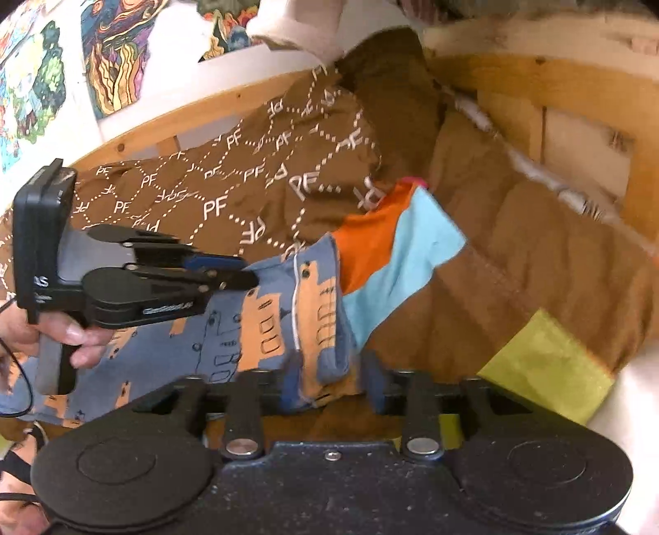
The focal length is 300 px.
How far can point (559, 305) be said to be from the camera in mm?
99

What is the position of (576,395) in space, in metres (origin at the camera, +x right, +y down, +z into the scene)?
(0.089, 0.041, 0.081)

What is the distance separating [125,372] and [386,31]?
21.27 inches

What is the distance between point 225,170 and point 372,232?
0.331 metres

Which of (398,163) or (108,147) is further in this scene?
(108,147)

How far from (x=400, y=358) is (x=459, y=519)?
0.429ft

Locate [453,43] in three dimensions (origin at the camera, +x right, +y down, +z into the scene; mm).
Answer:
(203, -409, 373)

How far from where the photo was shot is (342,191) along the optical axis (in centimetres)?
25.6

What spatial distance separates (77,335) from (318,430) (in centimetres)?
17.7

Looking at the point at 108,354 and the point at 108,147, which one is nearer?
the point at 108,354

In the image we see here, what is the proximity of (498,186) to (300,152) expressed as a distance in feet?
0.689

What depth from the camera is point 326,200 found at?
27.3 cm

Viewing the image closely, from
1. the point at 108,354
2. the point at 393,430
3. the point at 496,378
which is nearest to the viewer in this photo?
the point at 496,378

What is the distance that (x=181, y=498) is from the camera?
38 millimetres

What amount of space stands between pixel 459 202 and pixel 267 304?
6.28 inches

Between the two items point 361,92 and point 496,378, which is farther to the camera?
point 361,92

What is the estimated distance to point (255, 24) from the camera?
0.250m

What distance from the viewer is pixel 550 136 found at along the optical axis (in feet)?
0.857

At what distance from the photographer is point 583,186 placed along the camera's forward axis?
23.5 centimetres

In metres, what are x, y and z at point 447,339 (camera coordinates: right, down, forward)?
(0.055, 0.027, 0.142)

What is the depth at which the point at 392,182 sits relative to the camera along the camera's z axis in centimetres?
24.1

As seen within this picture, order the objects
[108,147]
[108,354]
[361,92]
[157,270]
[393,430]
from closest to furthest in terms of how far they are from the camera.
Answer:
1. [393,430]
2. [157,270]
3. [108,354]
4. [361,92]
5. [108,147]

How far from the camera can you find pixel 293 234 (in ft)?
0.959
